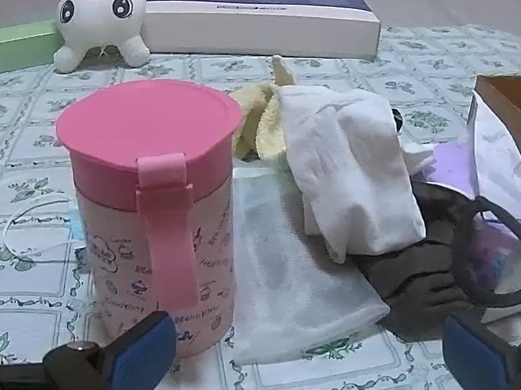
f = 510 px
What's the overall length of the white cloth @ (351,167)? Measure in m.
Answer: 0.112 m.
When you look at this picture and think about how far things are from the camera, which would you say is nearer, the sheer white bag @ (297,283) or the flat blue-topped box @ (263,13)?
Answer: The sheer white bag.
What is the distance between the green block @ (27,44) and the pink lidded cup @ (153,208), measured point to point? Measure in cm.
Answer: 53.1 cm.
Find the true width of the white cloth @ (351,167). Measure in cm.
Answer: 6.9 cm.
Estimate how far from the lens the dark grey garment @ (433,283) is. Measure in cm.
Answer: 29.2 cm.
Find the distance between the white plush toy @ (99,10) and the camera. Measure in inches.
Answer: 22.1 in.
